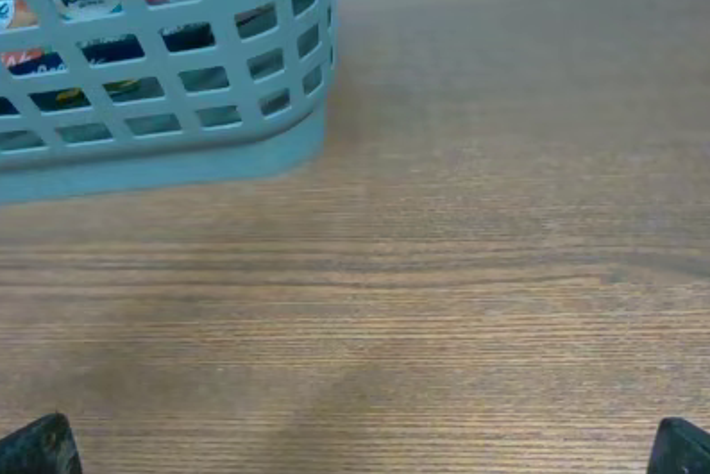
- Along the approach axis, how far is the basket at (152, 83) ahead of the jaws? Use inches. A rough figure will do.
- Roughly 8 in.
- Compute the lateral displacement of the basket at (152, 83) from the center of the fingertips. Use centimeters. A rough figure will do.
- 10 cm to the left, more or less.
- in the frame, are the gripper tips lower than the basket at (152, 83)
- Yes.
